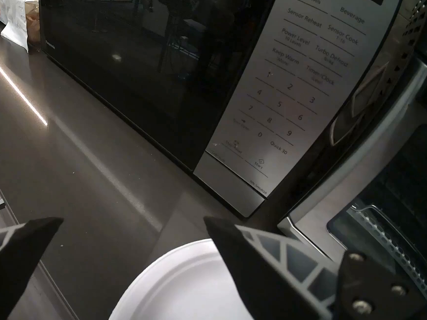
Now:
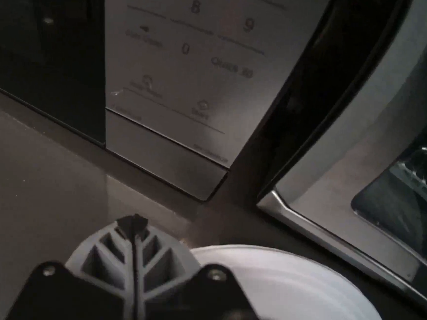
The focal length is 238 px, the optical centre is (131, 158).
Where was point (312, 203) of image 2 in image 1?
[306, 223]
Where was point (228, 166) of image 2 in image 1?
[266, 195]
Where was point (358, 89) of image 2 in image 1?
[333, 168]
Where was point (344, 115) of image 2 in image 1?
[326, 179]
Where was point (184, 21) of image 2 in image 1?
[263, 123]
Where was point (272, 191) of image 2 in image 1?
[287, 217]
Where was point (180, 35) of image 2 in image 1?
[259, 128]
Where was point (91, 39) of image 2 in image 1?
[212, 116]
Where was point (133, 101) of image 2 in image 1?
[223, 150]
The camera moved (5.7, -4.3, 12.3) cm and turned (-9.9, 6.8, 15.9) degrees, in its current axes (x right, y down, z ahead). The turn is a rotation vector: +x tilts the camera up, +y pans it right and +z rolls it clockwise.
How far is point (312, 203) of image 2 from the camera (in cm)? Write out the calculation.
Match in image 1: (306, 223)
Lens distortion: too large to triangulate
Estimated depth ~ 11.2 cm
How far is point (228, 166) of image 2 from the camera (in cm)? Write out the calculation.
Match in image 1: (266, 195)
Lens distortion: too large to triangulate
Estimated depth ~ 12.9 cm
